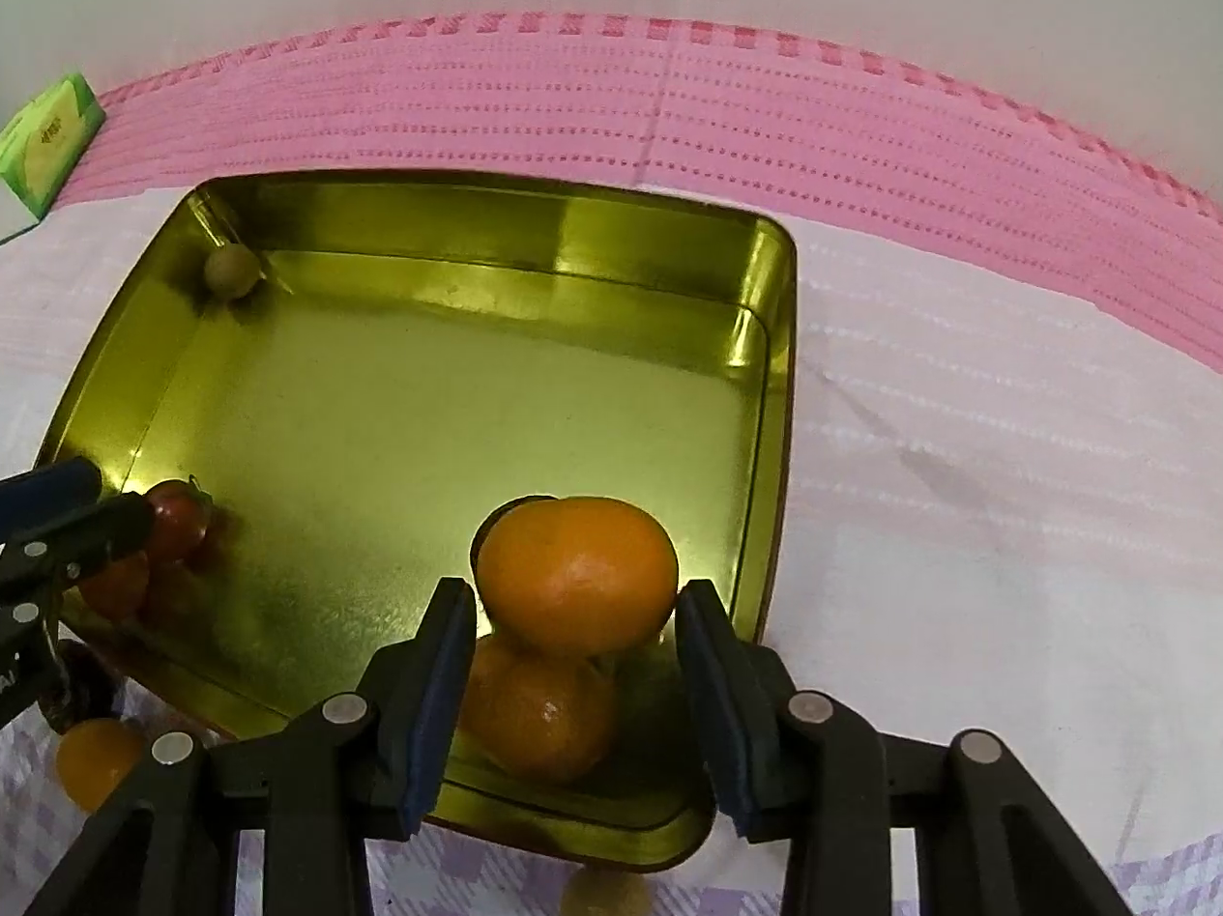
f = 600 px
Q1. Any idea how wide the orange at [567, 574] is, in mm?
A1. About 39 millimeters

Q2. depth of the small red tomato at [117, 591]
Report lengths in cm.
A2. About 15.4 centimeters

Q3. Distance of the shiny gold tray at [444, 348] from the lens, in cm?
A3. About 21.0 centimeters

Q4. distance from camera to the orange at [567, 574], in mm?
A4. About 106 millimeters

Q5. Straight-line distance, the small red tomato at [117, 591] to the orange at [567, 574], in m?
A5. About 0.162 meters

